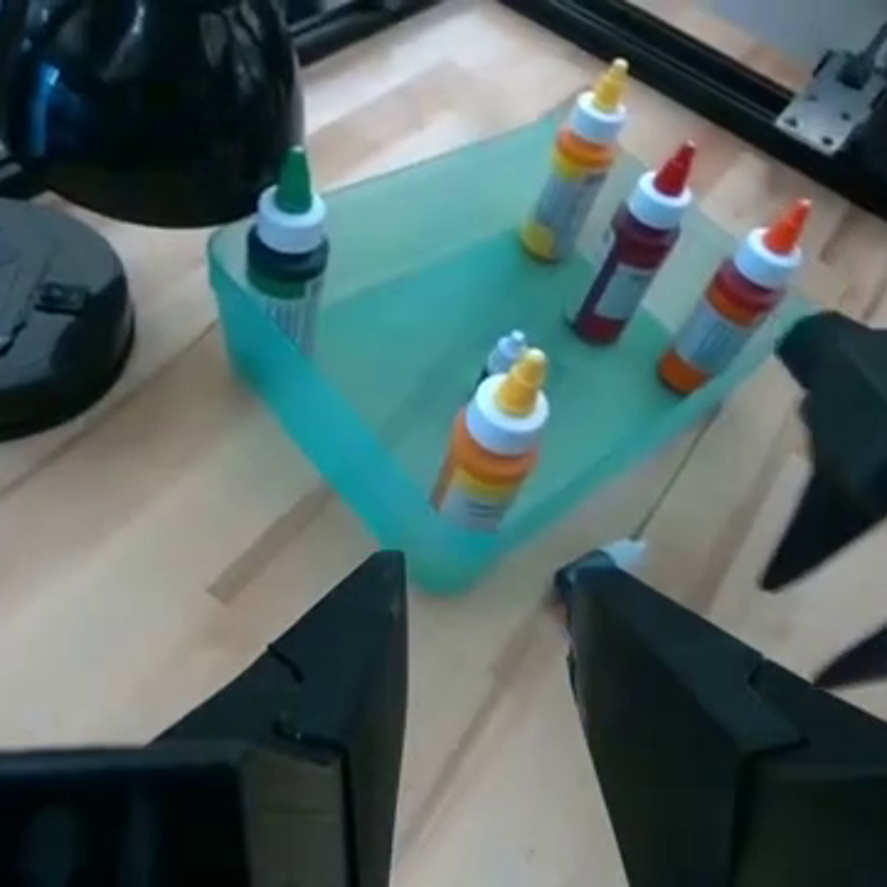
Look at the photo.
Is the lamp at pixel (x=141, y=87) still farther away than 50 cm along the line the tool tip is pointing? Nope
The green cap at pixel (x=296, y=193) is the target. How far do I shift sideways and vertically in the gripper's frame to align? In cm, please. 6 cm left / 4 cm up
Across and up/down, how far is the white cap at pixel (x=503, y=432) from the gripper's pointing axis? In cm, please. 2 cm right / 3 cm down
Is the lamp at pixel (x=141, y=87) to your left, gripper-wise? Yep
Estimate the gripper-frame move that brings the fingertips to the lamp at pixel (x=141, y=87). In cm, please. 11 cm left / 8 cm up / 21 cm forward
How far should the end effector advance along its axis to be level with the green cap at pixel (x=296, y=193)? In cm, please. 24 cm
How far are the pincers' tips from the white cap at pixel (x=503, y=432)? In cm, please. 17 cm
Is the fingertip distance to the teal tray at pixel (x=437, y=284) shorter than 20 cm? Nope
